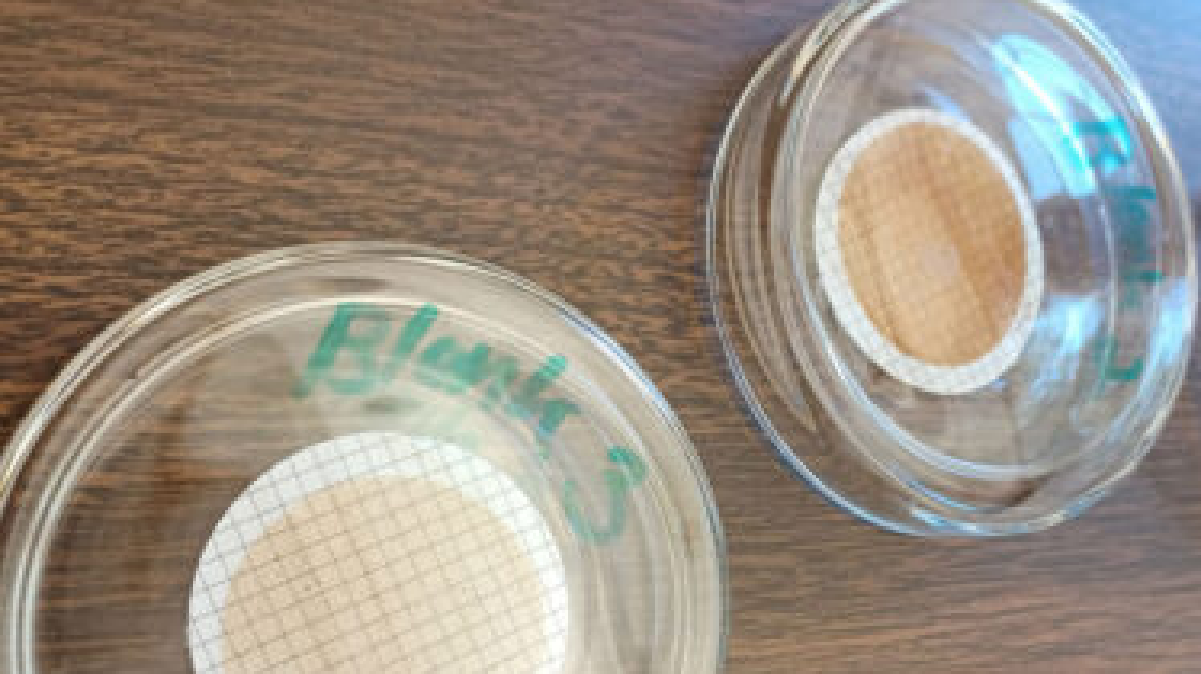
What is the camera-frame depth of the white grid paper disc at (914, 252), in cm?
17.2
